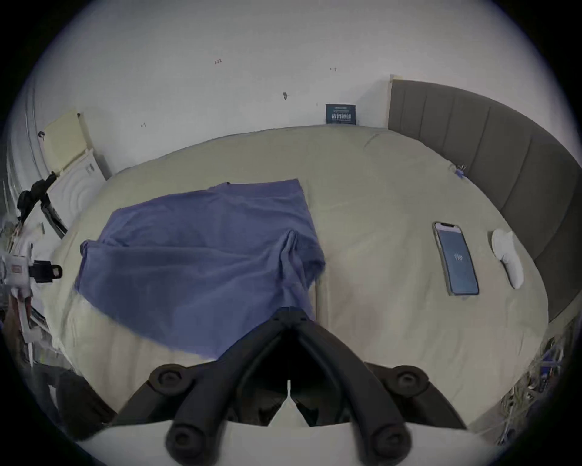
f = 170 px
Operator: Which is nearer in depth, the surface at <218, 172> or the surface at <369, 231>?
Robot: surface at <369, 231>
Operator: Is the surface at <250, 237> in front of the surface at <228, 123>, as seen from the camera?
Robot: yes
Operator: In this image, which is closer: the surface at <230, 285> or the surface at <349, 241>?
Robot: surface at <230, 285>
Operator: Distance from the surface at <427, 283> to the surface at <369, 231>? In meters, please.
Robot: 0.120
